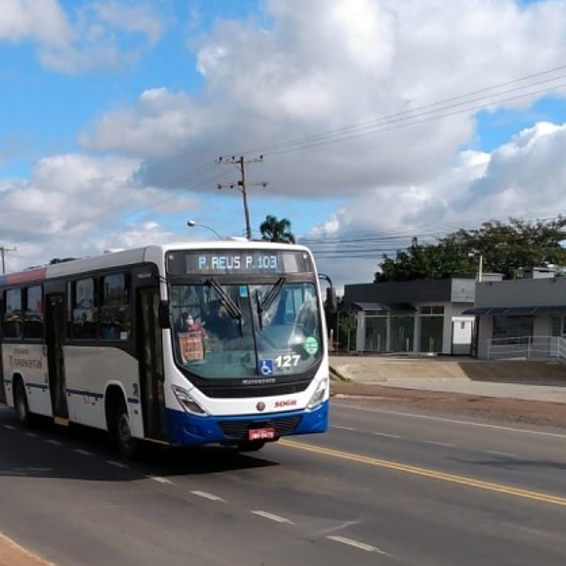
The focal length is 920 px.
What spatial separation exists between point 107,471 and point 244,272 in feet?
11.2

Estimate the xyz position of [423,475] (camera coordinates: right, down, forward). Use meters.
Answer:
(1.89, 2.60, 12.47)

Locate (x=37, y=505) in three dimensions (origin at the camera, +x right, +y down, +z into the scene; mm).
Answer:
(-2845, 2580, 10690)

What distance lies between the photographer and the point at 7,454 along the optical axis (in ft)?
48.7

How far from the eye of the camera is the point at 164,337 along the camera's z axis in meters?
12.1

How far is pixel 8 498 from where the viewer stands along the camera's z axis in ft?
36.5

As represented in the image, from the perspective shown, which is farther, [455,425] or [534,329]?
[534,329]

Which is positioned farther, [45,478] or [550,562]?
[45,478]

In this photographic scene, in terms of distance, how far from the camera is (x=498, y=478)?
40.6 feet

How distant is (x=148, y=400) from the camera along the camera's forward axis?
12679mm

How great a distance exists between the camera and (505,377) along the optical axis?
150ft

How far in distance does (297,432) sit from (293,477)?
0.64m

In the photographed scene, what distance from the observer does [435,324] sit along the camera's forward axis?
200 feet

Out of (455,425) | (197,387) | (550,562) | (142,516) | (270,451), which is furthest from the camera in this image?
(455,425)

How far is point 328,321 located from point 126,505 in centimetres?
427

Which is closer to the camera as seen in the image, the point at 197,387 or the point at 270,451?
the point at 197,387

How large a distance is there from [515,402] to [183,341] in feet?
59.3

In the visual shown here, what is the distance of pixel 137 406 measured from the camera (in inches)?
513

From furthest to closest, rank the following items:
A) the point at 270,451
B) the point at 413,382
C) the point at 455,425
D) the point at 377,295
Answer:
the point at 377,295
the point at 413,382
the point at 455,425
the point at 270,451

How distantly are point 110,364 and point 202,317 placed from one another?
92.1 inches

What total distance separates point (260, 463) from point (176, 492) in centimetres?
232

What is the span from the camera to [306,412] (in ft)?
41.1

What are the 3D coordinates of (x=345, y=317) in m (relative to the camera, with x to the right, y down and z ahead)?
(4.64, 2.56, 68.21)
